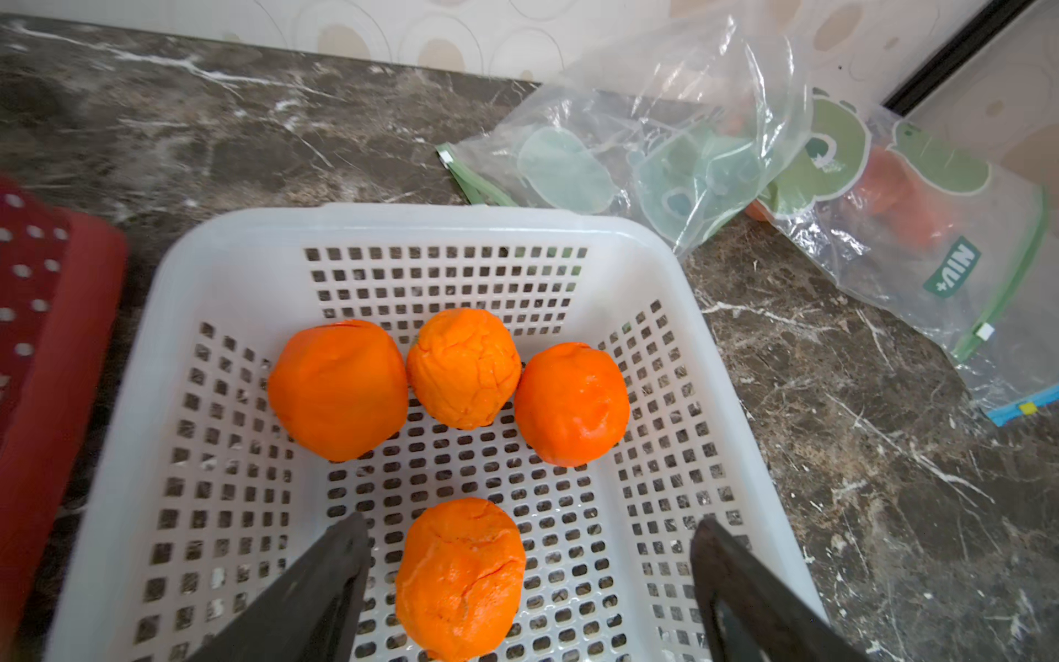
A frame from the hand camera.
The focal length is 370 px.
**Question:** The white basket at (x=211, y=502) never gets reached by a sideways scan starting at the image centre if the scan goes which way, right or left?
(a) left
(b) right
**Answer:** (b) right

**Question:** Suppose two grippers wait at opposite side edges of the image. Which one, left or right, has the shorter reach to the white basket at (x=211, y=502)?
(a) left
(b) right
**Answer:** (a) left

